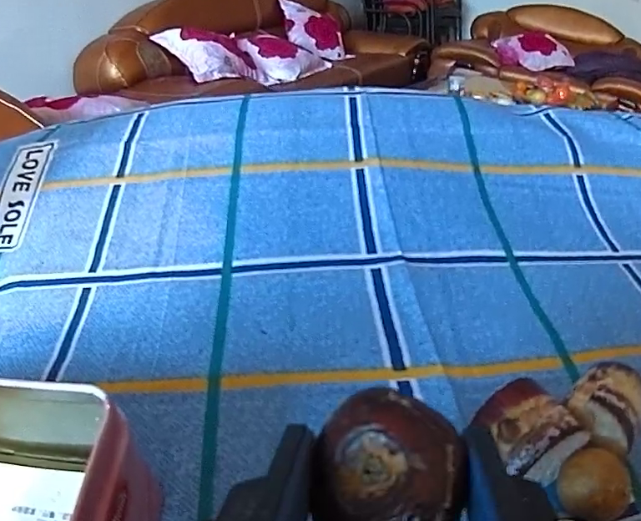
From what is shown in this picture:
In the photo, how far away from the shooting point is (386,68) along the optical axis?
9.391 ft

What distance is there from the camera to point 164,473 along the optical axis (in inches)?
6.60

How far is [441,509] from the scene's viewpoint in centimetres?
9.7

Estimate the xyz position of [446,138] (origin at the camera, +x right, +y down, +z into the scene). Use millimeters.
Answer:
(85, -85, 337)

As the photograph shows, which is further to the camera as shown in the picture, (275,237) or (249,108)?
(249,108)

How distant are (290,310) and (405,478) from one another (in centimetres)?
14.9

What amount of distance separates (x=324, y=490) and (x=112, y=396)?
0.13 meters

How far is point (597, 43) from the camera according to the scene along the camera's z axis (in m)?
3.03

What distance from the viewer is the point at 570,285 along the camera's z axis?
25.5cm

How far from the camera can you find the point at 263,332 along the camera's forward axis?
0.23 meters

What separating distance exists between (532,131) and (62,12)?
97.13 inches

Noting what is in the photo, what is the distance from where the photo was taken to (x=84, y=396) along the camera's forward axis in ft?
0.46

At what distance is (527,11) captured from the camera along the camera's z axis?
3.25 metres

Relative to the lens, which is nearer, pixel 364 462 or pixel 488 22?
pixel 364 462

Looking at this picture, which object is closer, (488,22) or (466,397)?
(466,397)

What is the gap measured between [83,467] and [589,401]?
0.18m

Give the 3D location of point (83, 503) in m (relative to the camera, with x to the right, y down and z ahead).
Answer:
(-0.062, 0.059, 0.109)

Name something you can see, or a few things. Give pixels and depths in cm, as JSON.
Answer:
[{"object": "blue plaid cloth", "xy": [317, 256], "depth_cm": 27.2}, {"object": "dark brown fruit", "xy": [391, 478], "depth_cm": 10.0}]
